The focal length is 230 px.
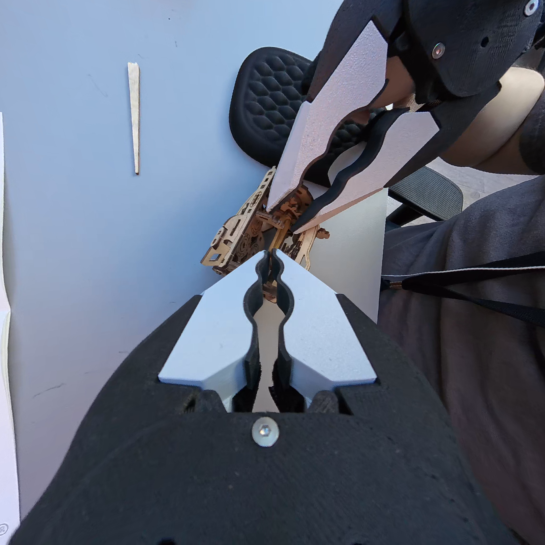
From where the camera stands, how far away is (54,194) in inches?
7.09

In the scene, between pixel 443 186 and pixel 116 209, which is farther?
pixel 443 186

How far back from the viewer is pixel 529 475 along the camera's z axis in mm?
161

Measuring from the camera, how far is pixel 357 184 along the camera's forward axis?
0.470 feet

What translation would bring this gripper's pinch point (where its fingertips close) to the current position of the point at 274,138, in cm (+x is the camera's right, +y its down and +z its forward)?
(0.2, -11.4, 6.7)

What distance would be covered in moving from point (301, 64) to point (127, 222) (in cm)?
23.6

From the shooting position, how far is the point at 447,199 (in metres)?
0.467

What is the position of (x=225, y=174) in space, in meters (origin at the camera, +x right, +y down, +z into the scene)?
(-0.046, -0.095, 0.222)

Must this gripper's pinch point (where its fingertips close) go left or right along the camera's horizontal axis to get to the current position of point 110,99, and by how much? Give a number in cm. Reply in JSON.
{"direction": "left", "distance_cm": 14.1}

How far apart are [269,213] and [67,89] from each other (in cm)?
20.6

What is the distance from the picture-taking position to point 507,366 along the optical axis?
0.183 meters

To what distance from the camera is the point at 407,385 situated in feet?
0.206

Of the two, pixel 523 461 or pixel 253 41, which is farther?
pixel 253 41

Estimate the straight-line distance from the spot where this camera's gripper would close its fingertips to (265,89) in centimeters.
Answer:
18.0

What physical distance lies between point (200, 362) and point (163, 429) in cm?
2.0

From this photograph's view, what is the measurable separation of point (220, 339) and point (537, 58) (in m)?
2.922

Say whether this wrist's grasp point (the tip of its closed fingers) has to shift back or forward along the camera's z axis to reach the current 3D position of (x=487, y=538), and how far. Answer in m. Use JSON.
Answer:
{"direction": "back", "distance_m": 0.113}

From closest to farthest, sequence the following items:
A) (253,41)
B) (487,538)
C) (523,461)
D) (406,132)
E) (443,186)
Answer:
(487,538), (406,132), (523,461), (253,41), (443,186)

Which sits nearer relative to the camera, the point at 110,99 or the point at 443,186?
the point at 110,99

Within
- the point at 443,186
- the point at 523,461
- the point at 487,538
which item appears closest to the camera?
the point at 487,538

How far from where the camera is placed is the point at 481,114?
255mm

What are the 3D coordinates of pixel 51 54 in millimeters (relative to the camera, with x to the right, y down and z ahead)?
(-184, -182, 191)

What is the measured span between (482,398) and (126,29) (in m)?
0.452

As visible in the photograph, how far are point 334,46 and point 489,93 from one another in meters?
0.091

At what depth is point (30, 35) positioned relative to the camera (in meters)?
0.188

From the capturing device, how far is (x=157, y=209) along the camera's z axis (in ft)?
0.658

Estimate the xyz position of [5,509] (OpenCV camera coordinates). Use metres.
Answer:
(-0.176, 0.156, 0.151)
